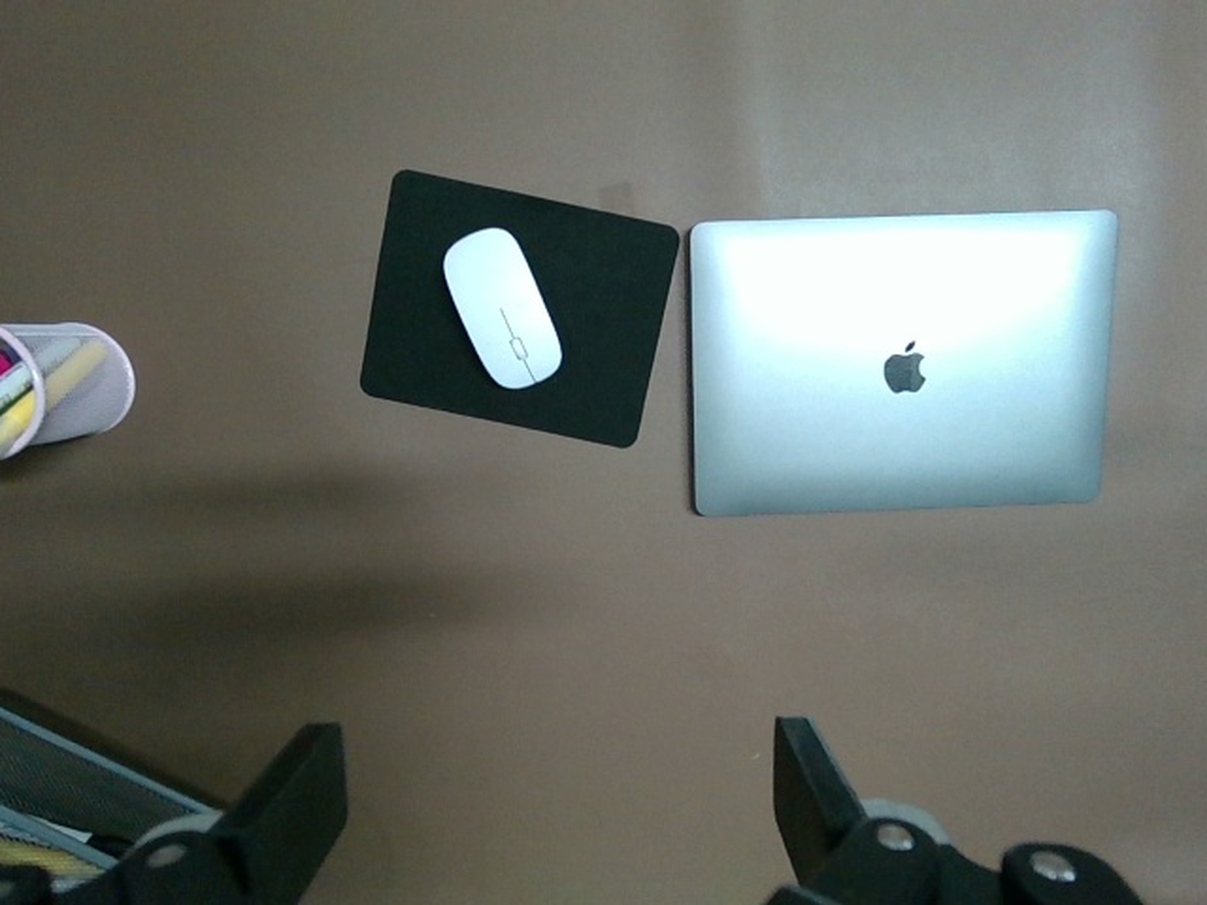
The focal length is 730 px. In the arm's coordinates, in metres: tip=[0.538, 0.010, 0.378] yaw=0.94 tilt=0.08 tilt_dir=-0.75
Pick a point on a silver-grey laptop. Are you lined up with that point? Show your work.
Silver-grey laptop: pixel (891, 362)
Where the gripper would land: (600, 456)
Error right in the picture ≈ 0.211 m
Error up in the picture ≈ 0.066 m
Picture right, in the arm's axes = (cos(yaw), sin(yaw)) = (cos(0.94), sin(0.94)) = (0.590, 0.808)
Picture up, in the arm's axes = (-sin(yaw), cos(yaw)) = (-0.808, 0.590)
Move = error right * picture right + error up * picture up = 0.211 * (0.590, 0.808) + 0.066 * (-0.808, 0.590) = (0.071, 0.209) m
New position = tip + move = (0.538, 0.010) + (0.071, 0.209) = (0.609, 0.219) m
Distance to move = sqrt(0.071^2 + 0.209^2) = 0.221 m
Lined up (within 0.02 m)? 0.221 >= 0.02, so no
